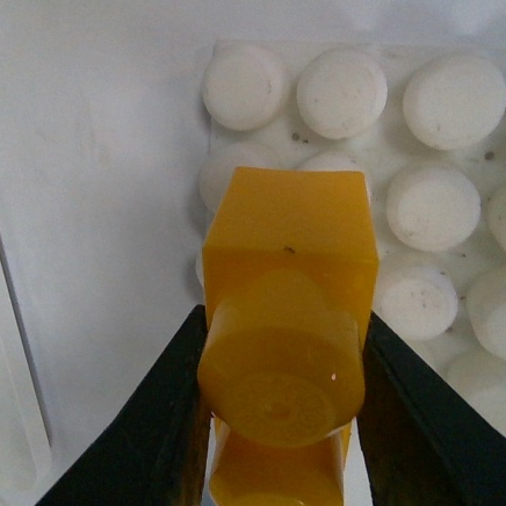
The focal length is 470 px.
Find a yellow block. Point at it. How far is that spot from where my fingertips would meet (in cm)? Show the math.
Where the fingertips would meet: at (280, 322), depth ~ 10.2 cm
Yellow block: at (289, 248), depth ~ 8.2 cm
Ahead = object depth - fingertip depth = 8.2 - 10.2 = -2.0 cm
Right of the fingertips ~ -0.1 cm
Down from the fingertips ~ -1.7 cm
Straight-line distance = sqrt(ahead**2 + right**2 + down**2) = sqrt((-2.0)**2 + (-0.1)**2 + (-1.7)**2) = 2.6 cm
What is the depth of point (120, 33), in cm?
18.0
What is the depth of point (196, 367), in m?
0.079
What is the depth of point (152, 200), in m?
0.198
